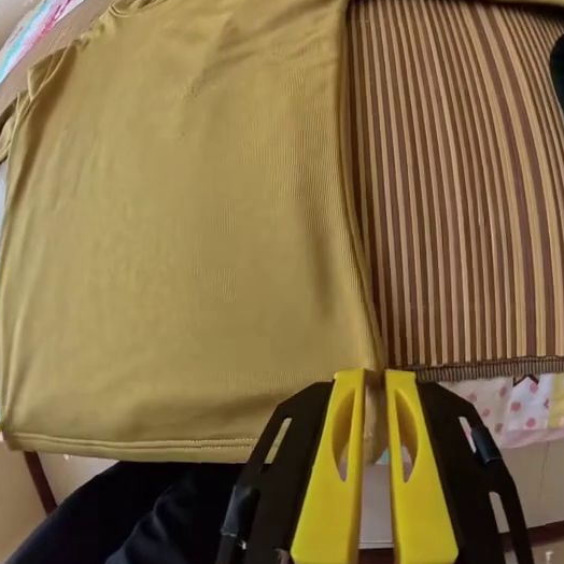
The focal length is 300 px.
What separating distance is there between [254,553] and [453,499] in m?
0.050

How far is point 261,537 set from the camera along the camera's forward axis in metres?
0.053

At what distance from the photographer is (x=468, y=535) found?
1.55 inches

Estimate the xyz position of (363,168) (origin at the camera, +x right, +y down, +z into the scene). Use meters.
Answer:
(0.048, -0.076, 0.193)

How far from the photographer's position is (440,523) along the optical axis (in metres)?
0.045

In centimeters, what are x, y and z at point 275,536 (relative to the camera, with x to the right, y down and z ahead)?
(-0.6, 5.5, 5.3)

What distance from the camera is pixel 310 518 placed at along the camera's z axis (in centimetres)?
5.5

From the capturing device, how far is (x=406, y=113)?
0.624 ft

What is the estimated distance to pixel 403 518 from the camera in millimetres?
49

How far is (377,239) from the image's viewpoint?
185 millimetres

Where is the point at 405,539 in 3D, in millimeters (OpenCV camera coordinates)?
(23, 54, 44)

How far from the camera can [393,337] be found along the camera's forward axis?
175mm

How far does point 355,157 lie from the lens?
195 mm
